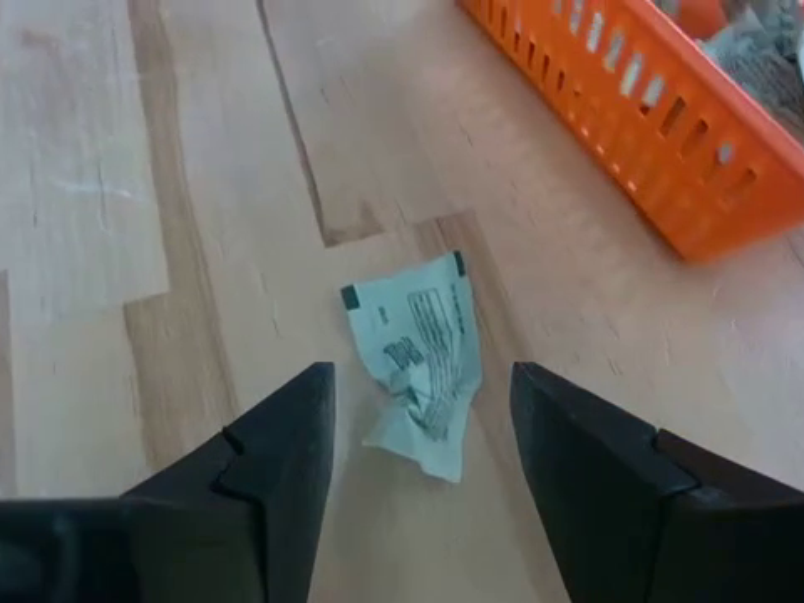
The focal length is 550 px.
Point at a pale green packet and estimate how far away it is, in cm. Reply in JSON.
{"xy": [411, 310], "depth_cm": 14.0}
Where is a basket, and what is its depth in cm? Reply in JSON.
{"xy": [724, 181], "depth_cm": 11.6}
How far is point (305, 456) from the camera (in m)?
0.077
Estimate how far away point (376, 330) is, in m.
0.141
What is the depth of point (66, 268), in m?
0.152
